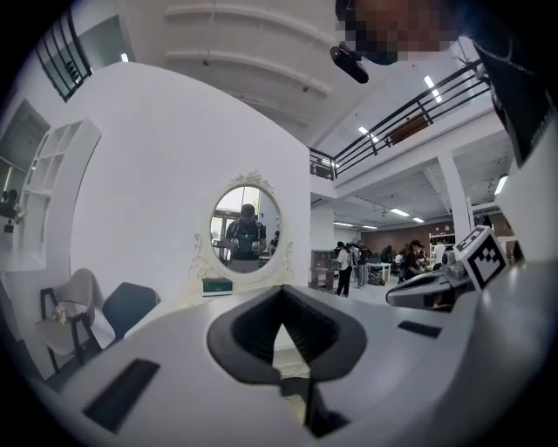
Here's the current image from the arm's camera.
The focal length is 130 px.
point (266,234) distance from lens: 833 mm
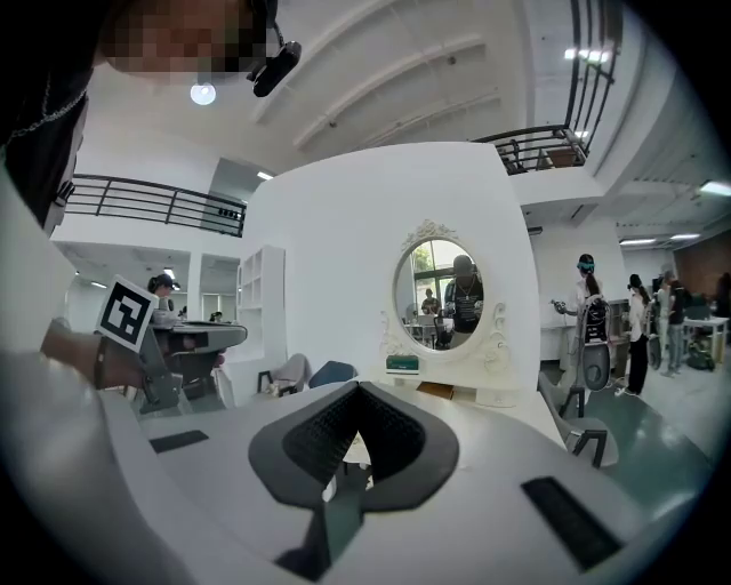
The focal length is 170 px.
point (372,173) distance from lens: 1053 mm
